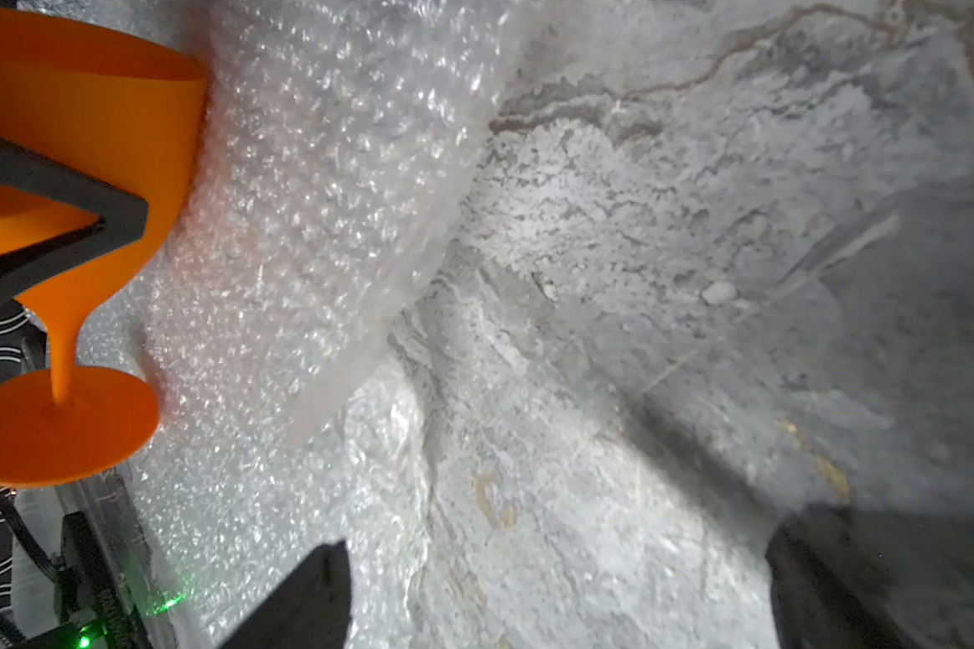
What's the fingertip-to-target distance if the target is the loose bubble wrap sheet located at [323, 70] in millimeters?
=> 148 mm
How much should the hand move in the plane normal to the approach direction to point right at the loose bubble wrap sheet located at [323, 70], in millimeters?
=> left: 76 mm; up: 60 mm
